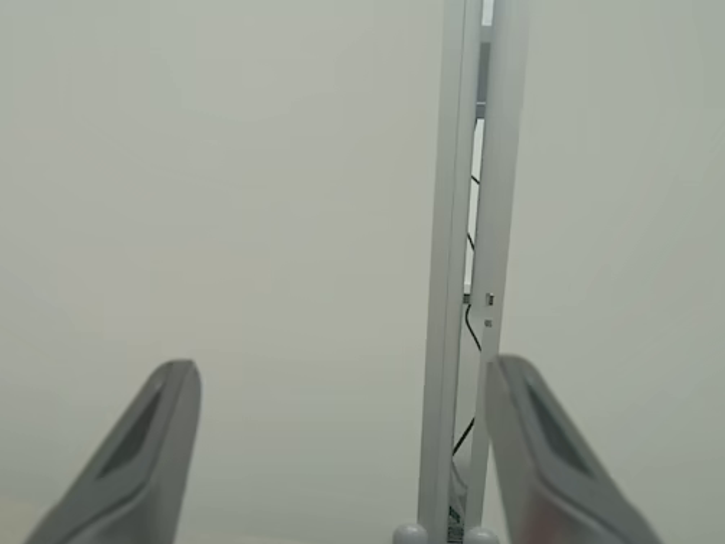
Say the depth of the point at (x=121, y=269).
Looks like 75.7 centimetres.
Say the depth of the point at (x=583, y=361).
Looks like 70.2 centimetres.
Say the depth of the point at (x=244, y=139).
Looks like 71.1 centimetres.
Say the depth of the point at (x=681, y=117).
Looks like 64.6 centimetres.
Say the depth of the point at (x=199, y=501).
Looks like 79.2 centimetres.
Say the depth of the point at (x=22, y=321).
Looks like 78.7 centimetres.
